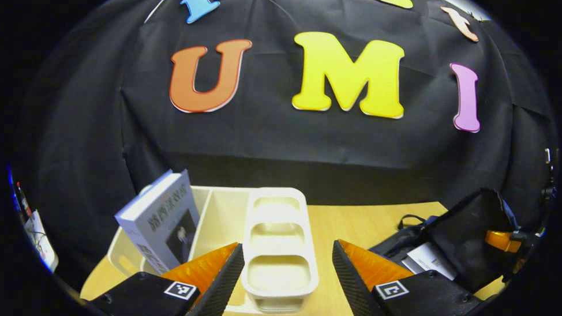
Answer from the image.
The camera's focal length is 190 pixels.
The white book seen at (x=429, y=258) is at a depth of 0.249 metres.
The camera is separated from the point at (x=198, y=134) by 0.571 metres.
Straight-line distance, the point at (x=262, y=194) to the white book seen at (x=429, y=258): 0.419 metres.
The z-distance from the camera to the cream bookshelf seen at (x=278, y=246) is 0.239 metres.
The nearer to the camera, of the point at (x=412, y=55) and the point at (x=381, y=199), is the point at (x=412, y=55).
